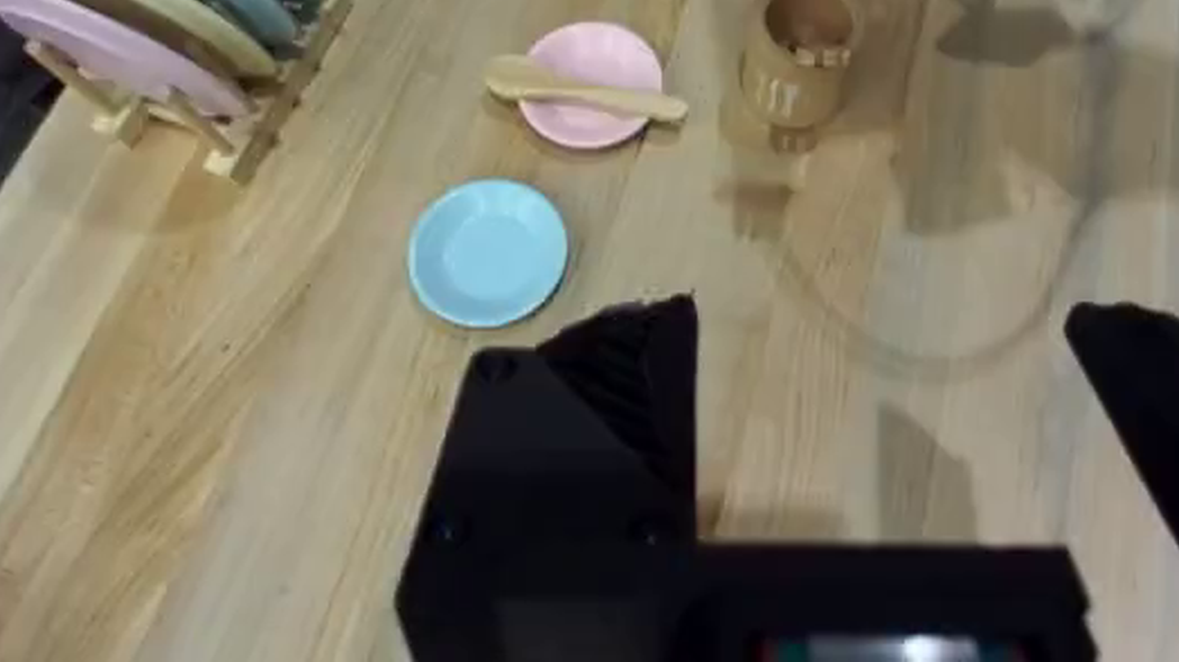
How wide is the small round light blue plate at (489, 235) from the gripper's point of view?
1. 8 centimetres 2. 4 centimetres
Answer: 1.
